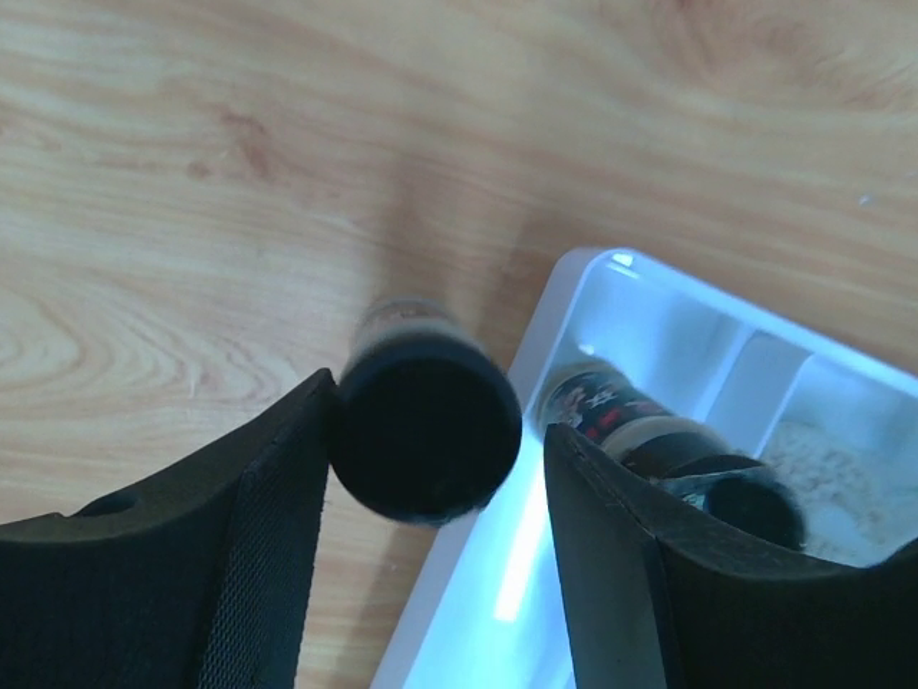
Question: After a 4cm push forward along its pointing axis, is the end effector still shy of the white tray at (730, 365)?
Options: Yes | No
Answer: Yes

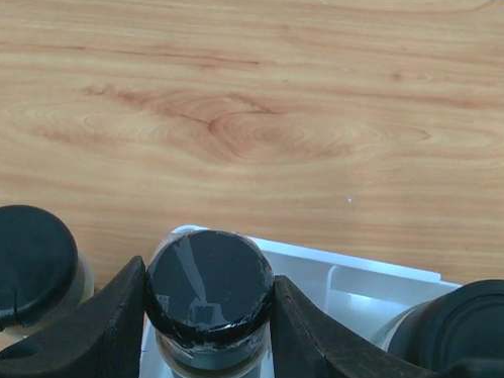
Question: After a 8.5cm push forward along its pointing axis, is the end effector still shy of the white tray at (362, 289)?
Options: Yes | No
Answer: No

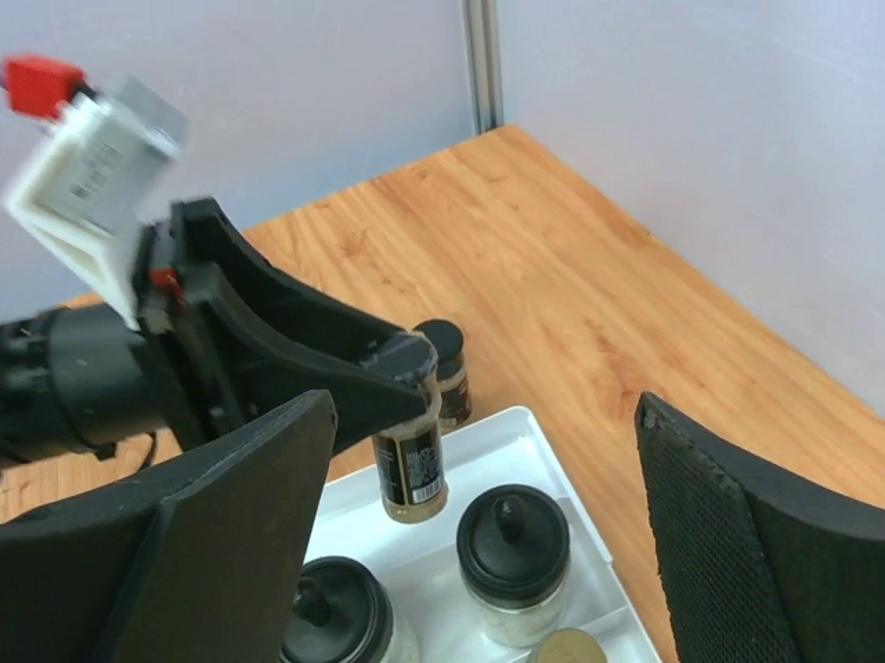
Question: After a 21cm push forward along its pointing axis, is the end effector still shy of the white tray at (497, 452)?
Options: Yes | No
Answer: No

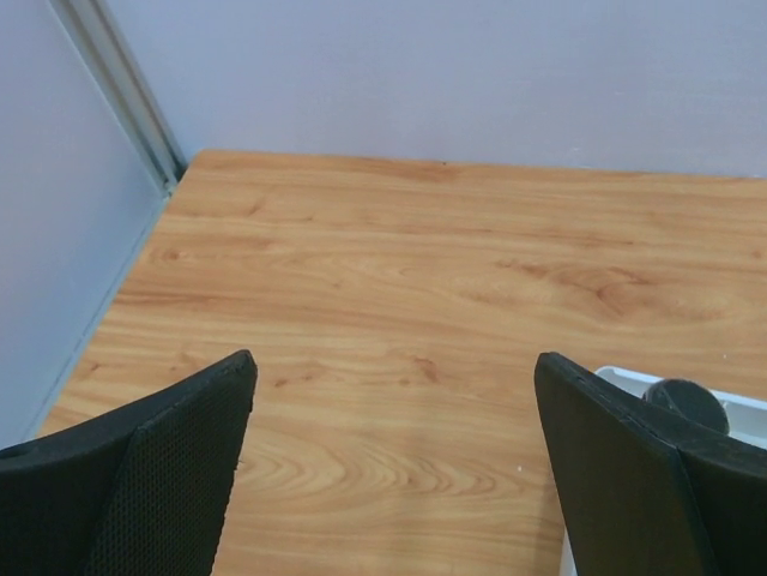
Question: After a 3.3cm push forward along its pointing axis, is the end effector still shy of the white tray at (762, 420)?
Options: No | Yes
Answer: Yes

